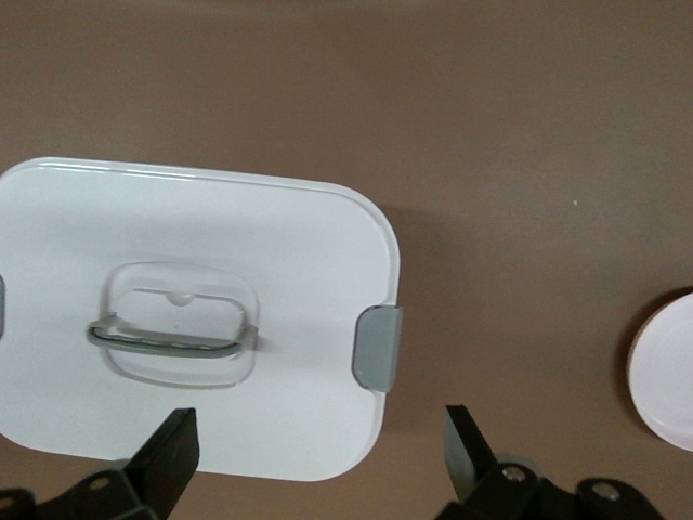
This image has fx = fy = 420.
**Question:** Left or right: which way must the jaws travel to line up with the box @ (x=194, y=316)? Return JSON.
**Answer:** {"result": "left"}

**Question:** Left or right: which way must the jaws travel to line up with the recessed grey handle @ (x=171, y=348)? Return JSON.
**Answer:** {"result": "left"}

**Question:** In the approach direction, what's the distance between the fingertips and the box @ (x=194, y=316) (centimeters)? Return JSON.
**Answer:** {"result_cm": 16.1}

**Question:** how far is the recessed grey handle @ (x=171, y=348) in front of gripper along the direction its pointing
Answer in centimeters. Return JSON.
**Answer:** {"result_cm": 14.6}

